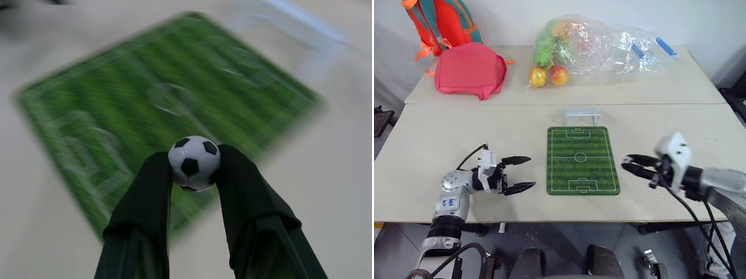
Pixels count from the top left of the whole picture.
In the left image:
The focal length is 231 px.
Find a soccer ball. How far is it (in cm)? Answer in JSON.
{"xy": [193, 163], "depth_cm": 8.6}
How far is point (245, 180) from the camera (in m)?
0.071
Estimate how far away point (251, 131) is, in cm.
20.0
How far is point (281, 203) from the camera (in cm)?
6.4
